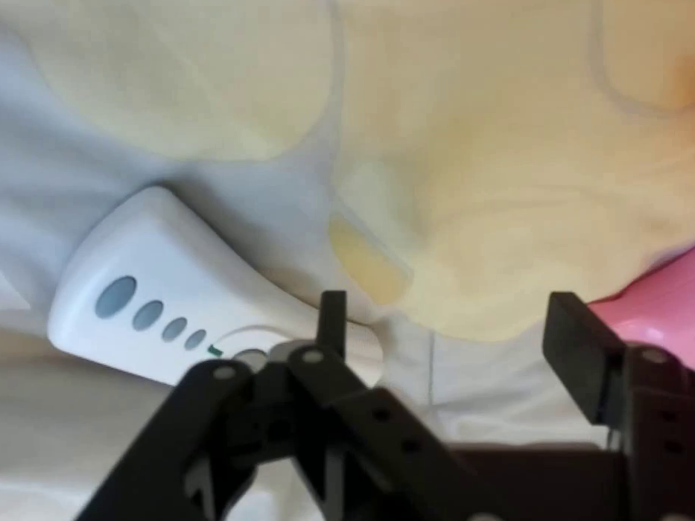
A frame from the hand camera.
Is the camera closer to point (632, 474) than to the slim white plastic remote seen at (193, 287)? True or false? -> True
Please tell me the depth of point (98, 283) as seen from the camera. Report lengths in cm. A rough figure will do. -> 17
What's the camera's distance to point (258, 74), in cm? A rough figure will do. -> 16
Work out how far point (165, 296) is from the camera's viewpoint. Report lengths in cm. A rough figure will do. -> 17
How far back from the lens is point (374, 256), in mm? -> 215
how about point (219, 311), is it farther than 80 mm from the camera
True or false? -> True
